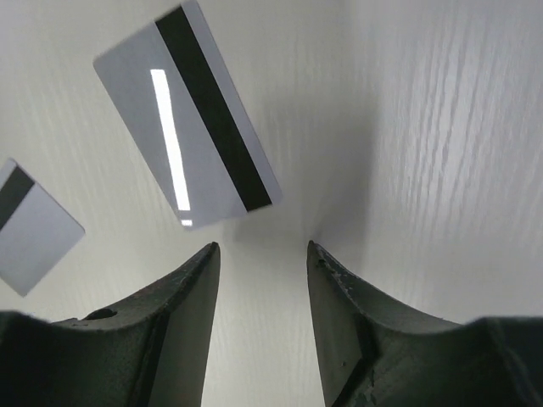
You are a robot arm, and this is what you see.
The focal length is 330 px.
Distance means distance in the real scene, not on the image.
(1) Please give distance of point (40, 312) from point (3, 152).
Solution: 4.3 inches.
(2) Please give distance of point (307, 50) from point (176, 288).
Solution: 3.6 inches.
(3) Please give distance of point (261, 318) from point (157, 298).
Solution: 3.9 inches.
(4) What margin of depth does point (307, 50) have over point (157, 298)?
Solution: 1.3 inches.
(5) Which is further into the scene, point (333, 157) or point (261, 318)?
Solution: Point (261, 318).
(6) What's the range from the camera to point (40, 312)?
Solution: 8.6 inches.
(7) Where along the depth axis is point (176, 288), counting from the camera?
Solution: 3.6 inches.
